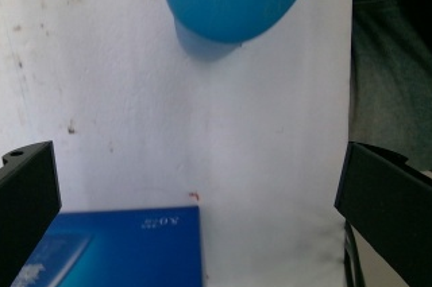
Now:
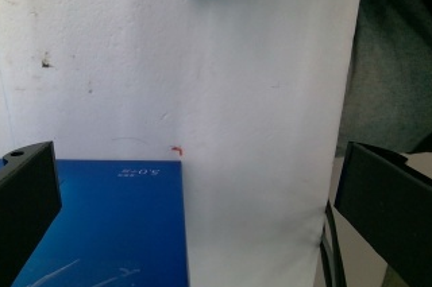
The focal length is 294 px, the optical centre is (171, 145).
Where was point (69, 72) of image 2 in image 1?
[92, 135]
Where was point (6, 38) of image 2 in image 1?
[36, 112]
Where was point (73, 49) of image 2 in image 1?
[94, 115]
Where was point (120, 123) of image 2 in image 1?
[141, 174]
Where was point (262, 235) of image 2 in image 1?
[282, 265]
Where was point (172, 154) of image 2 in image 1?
[189, 199]
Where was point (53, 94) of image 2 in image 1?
[80, 155]
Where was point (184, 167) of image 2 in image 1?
[201, 211]
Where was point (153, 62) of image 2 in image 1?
[164, 120]
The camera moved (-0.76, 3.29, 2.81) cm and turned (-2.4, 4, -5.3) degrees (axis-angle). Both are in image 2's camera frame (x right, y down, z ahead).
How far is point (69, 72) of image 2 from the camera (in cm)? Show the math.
Match in image 1: (92, 135)
Lens distortion: small
With the camera's turn undone = (92, 135) rotated by (2.4, -4, 5.3) degrees = (71, 114)
Parallax in y = 114 - 72 = 42 px
Pixels from centre = 114 - 145 = -31 px
Depth = (focal length · move down - pixels from centre · move ahead) / parallax = (294 · 3.29 - (-31) · 2.81) / 42 = (967.26 - (-87.11)) / 42 = 1054.37 / 42 = 25.1 cm
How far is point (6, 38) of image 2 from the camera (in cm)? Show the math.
Match in image 1: (36, 112)
Lens distortion: small
With the camera's turn undone = (36, 112) rotated by (2.4, -4, 5.3) degrees = (14, 84)
Parallax in y = 84 - 38 = 46 px
Pixels from centre = 84 - 145 = -61 px
Depth = (focal length · move down - pixels from centre · move ahead) / parallax = (294 · 3.29 - (-61) · 2.81) / 46 = (967.26 - (-171.41)) / 46 = 1138.67 / 46 = 24.8 cm
